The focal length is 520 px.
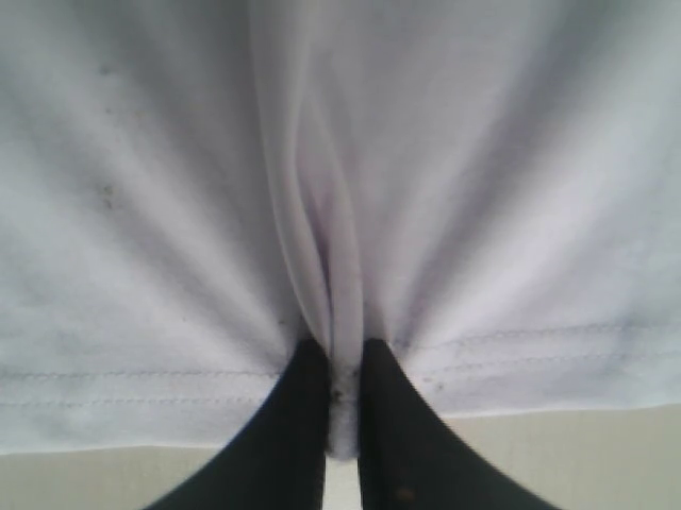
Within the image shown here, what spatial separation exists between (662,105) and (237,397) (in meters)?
0.104

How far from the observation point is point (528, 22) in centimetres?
9.2

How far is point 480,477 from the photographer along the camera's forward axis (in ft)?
0.221

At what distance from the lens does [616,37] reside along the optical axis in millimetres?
92

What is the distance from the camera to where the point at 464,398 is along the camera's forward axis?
11.7cm

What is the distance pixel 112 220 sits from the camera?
10.3 cm

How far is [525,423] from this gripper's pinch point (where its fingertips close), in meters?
0.042

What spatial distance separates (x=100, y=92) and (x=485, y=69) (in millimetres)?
69

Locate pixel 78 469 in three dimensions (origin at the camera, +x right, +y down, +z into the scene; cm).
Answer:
(-6.2, 5.6, 12.6)

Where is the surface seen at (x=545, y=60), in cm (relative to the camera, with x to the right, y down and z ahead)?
(3.7, -3.1, 9.4)

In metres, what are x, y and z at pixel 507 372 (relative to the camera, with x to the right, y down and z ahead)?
(0.037, 0.031, 0.116)

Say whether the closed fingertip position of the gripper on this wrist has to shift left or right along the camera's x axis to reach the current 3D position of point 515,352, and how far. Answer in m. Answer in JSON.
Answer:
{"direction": "right", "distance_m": 0.037}

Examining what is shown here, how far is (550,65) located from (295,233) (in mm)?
56

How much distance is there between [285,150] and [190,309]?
40 millimetres

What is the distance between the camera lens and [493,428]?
121 mm

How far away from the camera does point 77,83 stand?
9.3cm

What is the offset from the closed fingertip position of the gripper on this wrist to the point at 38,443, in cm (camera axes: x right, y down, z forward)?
(-7.0, 1.4, 0.0)

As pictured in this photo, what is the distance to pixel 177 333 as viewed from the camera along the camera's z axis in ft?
0.370

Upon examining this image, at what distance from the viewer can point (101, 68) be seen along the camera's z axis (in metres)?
0.092

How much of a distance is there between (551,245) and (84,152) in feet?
0.303

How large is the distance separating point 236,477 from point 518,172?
0.237 ft
